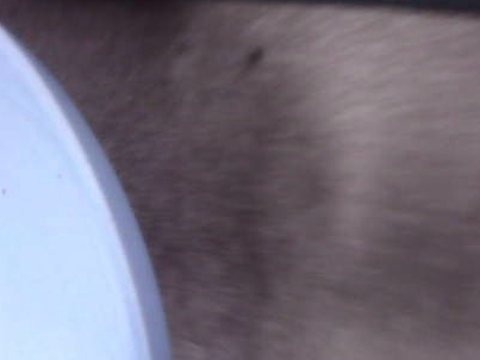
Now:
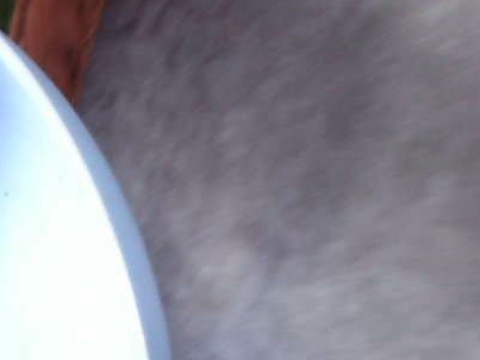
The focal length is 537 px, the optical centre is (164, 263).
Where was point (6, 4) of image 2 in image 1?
out of view
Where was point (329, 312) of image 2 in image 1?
out of view
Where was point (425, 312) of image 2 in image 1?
out of view
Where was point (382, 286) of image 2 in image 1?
out of view
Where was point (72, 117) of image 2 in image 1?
moved
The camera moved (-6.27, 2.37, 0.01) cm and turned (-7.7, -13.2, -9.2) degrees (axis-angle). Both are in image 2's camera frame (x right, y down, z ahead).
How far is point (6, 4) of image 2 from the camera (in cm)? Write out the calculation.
Match in image 1: out of view, so can't triangulate
Estimated depth ≈ 25.6 cm
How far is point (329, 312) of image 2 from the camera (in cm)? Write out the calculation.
Match in image 1: out of view, so can't triangulate
Estimated depth ≈ 19.9 cm
